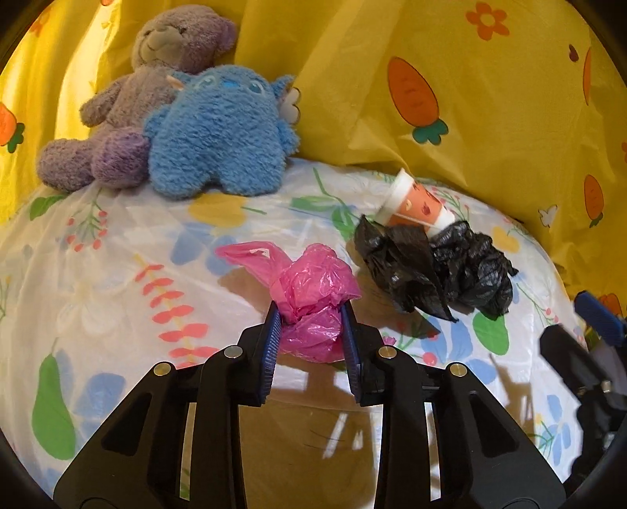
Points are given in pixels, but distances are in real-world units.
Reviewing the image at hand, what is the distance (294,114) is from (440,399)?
0.334m

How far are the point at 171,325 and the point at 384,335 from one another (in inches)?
6.19

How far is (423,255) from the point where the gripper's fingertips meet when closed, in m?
0.075

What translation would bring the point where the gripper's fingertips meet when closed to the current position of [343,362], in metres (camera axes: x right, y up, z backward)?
(0.023, -0.043, -0.019)

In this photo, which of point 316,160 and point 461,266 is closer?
point 461,266

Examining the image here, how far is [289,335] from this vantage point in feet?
0.356

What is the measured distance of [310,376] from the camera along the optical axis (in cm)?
13.9

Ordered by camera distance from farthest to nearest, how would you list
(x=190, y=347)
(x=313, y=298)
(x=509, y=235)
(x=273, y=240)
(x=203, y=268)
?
(x=509, y=235), (x=273, y=240), (x=203, y=268), (x=190, y=347), (x=313, y=298)

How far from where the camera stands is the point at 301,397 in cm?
12.8

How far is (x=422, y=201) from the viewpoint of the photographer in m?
0.225

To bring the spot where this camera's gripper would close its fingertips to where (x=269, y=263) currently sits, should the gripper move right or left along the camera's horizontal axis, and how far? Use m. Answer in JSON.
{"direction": "left", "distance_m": 0.022}

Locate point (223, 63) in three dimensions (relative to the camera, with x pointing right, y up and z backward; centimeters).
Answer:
(-15.5, 33.2, -30.8)

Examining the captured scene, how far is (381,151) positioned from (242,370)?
13.78 inches

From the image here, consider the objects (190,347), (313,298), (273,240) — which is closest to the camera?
(313,298)

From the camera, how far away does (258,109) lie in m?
0.244

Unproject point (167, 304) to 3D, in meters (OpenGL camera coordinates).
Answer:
(-0.107, -0.041, -0.153)

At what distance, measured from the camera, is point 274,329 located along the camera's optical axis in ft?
0.316

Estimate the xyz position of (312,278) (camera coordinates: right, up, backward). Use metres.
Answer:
(0.001, -0.013, -0.110)

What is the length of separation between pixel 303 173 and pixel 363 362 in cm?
28.1

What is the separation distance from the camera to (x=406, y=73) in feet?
0.910

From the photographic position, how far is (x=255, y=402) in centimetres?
6.4

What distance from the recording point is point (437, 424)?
0.055m

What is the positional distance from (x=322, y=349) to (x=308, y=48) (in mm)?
382

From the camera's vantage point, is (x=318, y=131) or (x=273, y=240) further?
(x=318, y=131)

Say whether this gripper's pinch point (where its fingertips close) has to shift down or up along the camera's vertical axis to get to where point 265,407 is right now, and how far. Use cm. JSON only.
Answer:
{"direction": "down", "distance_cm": 6.0}

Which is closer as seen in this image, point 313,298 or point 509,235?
point 313,298

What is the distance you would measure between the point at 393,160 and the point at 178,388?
40.3 cm
